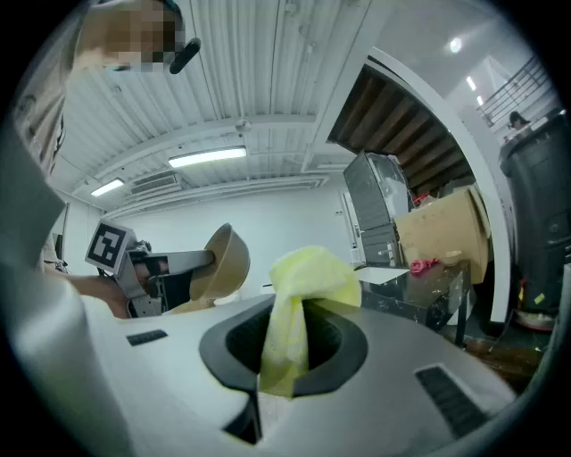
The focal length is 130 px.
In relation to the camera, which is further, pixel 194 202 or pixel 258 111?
pixel 194 202

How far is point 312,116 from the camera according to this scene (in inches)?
63.63

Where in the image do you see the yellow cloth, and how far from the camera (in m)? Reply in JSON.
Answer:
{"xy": [303, 290], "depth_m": 0.084}

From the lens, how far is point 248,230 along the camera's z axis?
2791 mm

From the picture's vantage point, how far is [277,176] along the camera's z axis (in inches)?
119.79

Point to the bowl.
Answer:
(223, 261)

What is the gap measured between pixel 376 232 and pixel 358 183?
0.600 m

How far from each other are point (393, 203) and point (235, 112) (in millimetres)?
2143

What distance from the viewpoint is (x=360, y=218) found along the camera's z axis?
1.487 m

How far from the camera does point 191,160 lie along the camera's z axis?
5.296 ft

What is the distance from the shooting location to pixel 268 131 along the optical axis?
182.8 cm

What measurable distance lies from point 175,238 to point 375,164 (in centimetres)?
380.8

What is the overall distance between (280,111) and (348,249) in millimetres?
3013

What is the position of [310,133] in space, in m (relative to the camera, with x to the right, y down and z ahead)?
(0.405, -1.530, 1.953)

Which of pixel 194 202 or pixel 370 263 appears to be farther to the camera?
pixel 194 202

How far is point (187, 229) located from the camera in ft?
8.580

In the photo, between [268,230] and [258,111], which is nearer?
[258,111]

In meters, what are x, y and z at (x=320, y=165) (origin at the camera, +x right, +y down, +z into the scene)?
(0.678, -1.196, 2.490)

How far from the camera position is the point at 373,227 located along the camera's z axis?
4.297 feet
